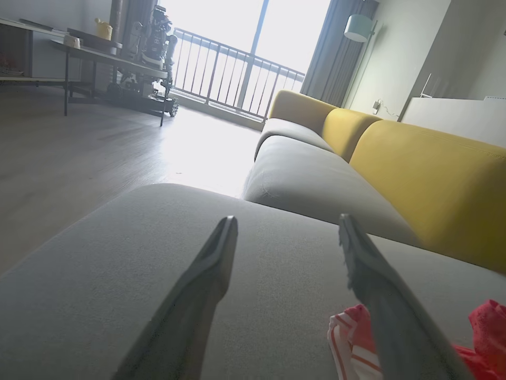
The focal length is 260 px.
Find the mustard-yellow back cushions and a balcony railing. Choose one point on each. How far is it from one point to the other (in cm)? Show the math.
Mustard-yellow back cushions: at (449, 190), depth ≈ 80.9 cm
Balcony railing: at (233, 79), depth ≈ 350.6 cm
Gap in the image plane ≈ 189.1 cm
Depth gap = 350.6 − 80.9 = 269.7 cm
Distance = √(gap in the image plane² + depth gap²) = √(189.1² + 269.7²) = 329.4 cm
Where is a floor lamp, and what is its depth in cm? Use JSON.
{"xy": [360, 27], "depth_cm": 279.6}
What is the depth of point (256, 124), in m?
3.407
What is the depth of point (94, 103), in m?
2.257
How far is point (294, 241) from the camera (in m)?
0.435
